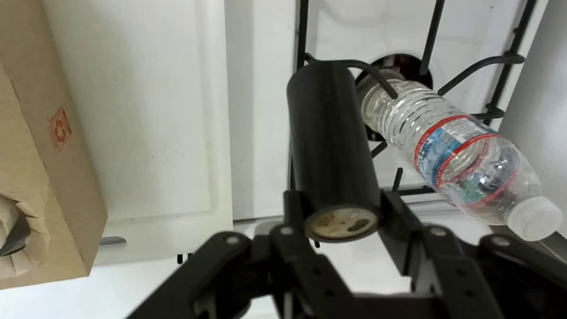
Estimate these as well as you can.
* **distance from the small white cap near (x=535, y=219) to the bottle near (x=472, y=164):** 5 cm
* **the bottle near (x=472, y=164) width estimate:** 6 cm
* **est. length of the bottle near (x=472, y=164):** 21 cm
